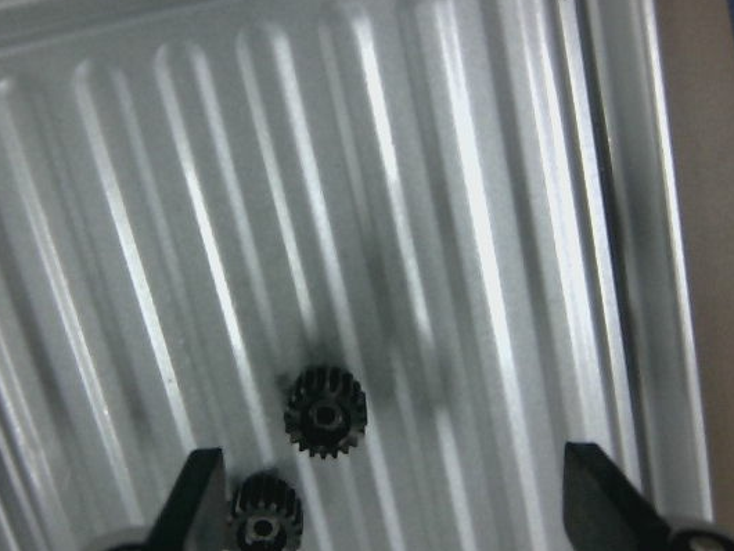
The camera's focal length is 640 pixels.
For the fingertips to meet the small black bearing gear at <327, 414>, what sideways, vertical and forward/back shift is required in inches?
Answer: left by 0.6, then up by 0.4, then forward by 0.4
